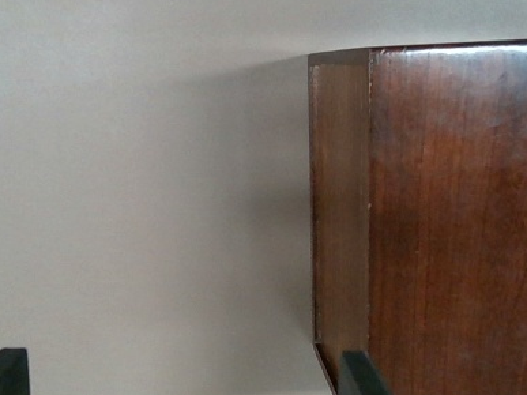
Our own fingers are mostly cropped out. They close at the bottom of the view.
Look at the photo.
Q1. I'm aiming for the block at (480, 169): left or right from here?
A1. Pretty sure it's right.

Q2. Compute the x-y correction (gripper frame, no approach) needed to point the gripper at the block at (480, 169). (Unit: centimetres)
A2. It's 20.3 cm right and 4.9 cm up.

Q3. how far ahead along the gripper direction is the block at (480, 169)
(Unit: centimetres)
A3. Something like 22.7 cm.

